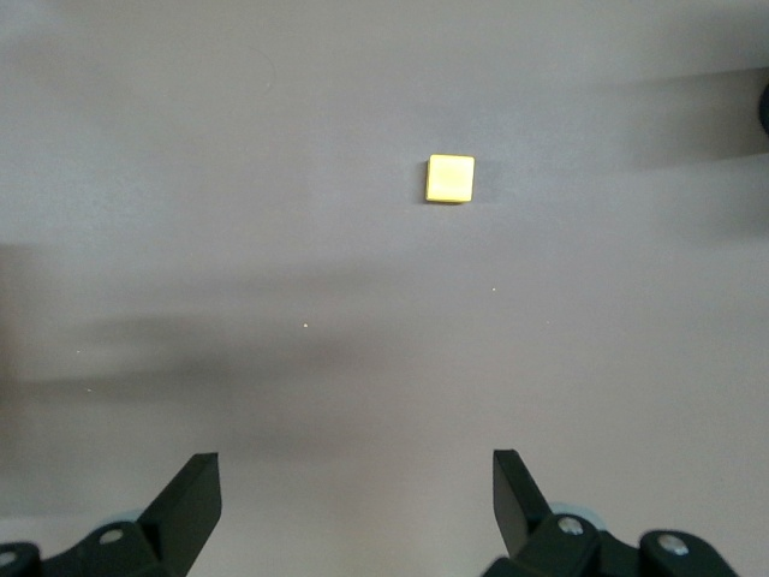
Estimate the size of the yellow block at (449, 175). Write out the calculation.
Actual span ≈ 5.3 cm
Endpoints: (448, 202), (451, 155)
Span in pixels = sqrt((451 - 448)^2 + (202 - 155)^2) = 47 px
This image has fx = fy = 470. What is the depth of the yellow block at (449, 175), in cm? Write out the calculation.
Depth = focal length * actual span / span in pixels = 470 * 5.3 / 47 = 53.0 cm
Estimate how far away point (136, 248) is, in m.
0.599
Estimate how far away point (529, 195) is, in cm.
57.1
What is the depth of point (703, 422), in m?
0.608
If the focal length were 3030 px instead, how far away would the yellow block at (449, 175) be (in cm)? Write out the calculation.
Depth = focal length * actual span / span in pixels = 3030 * 5.3 / 47 = 341.7 cm
